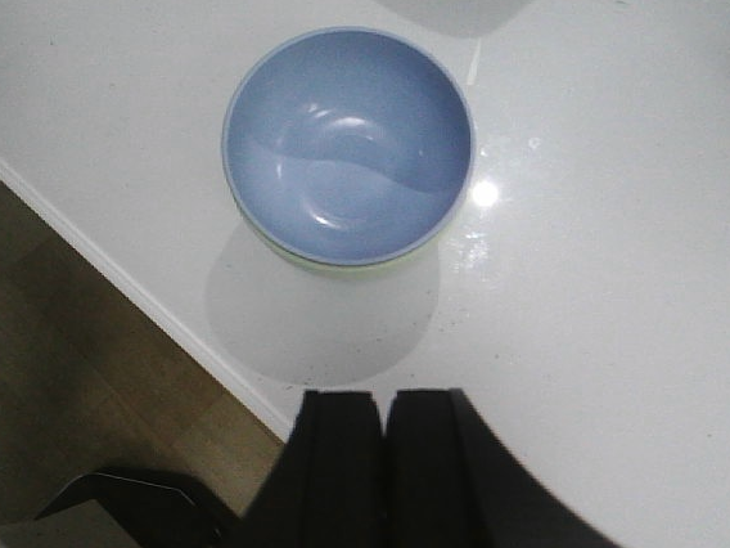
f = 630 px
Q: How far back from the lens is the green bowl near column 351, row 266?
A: 0.327 m
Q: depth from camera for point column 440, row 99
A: 0.359 m
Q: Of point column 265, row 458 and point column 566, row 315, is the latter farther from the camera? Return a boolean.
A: False
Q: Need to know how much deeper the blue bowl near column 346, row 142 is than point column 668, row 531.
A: 0.067 m
